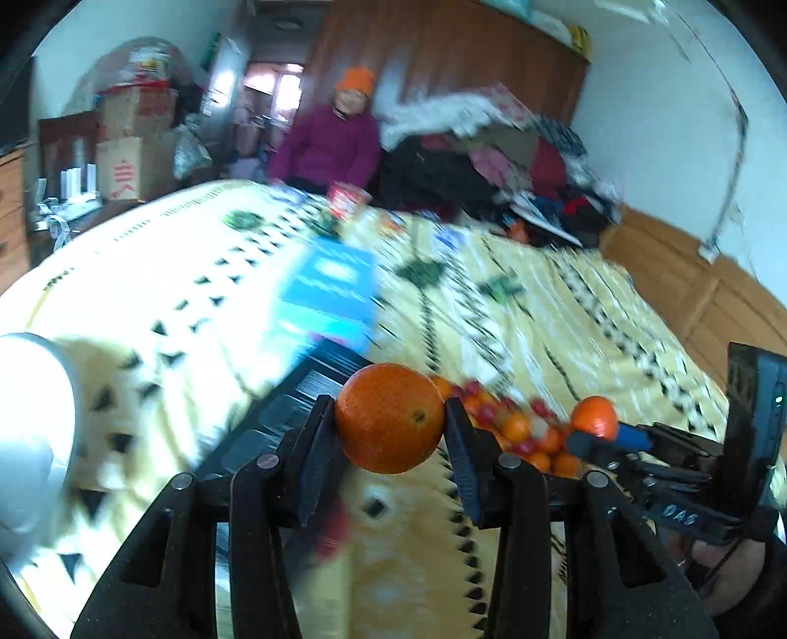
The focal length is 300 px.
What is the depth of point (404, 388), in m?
0.10
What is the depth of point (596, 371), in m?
0.59
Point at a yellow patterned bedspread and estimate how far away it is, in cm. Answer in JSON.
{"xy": [157, 303], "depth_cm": 36.1}
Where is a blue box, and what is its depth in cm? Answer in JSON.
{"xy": [329, 289], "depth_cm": 26.4}
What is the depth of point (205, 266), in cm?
47.8
